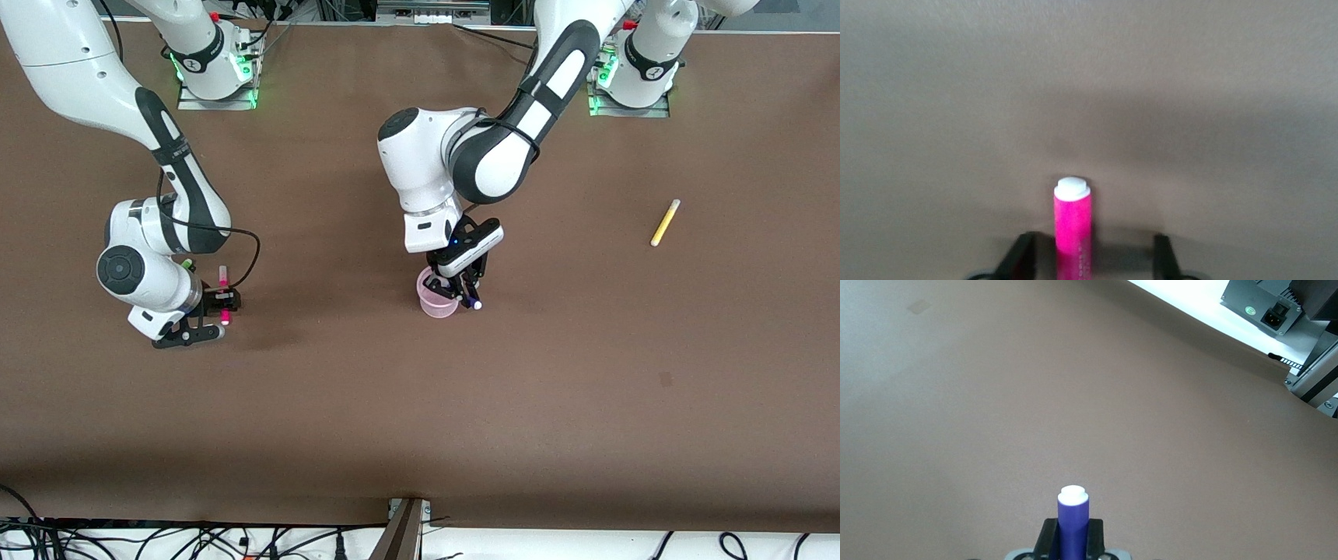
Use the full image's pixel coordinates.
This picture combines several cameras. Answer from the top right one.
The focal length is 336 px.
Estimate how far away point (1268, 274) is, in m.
0.16
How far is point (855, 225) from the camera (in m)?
0.15
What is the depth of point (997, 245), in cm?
15.6
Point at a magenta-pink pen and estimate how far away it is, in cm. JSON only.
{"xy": [1072, 251], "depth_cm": 14.3}
